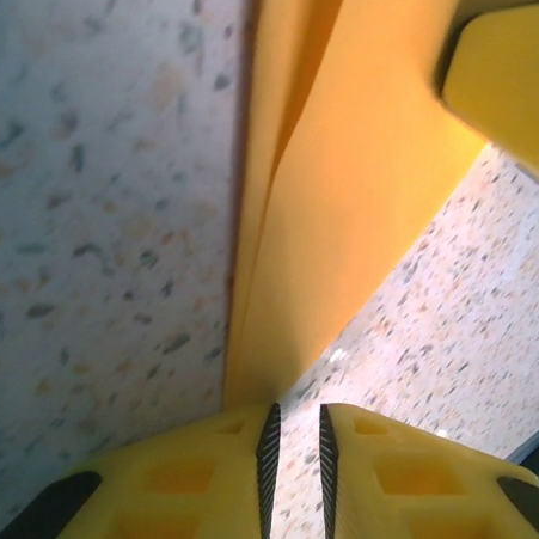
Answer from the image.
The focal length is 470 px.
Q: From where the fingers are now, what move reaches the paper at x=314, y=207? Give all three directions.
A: right by 0.3 cm, up by 4.5 cm, forward by 0.3 cm
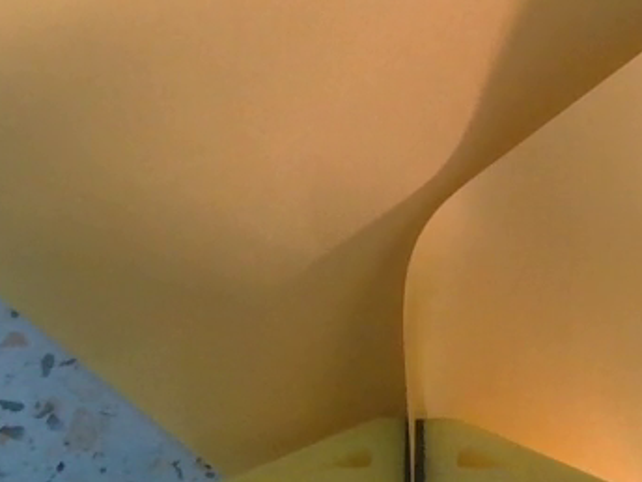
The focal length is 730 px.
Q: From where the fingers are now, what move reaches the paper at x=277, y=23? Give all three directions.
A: left by 1.6 cm, up by 5.3 cm, forward by 1.2 cm
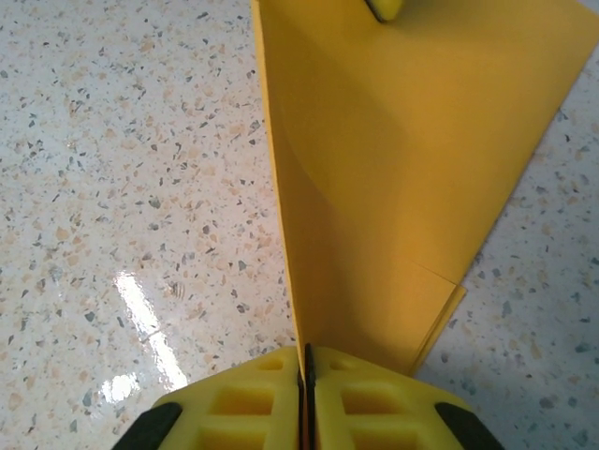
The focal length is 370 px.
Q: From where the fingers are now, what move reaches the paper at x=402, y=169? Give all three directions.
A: right by 2.9 cm, up by 4.0 cm, forward by 3.9 cm
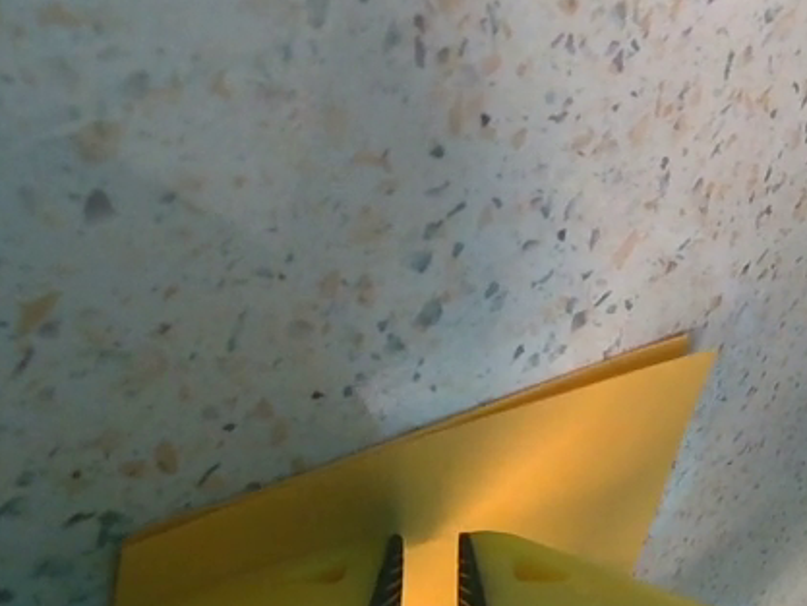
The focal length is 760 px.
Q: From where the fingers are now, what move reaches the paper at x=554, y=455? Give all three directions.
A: right by 1.9 cm, up by 0.1 cm, forward by 2.0 cm
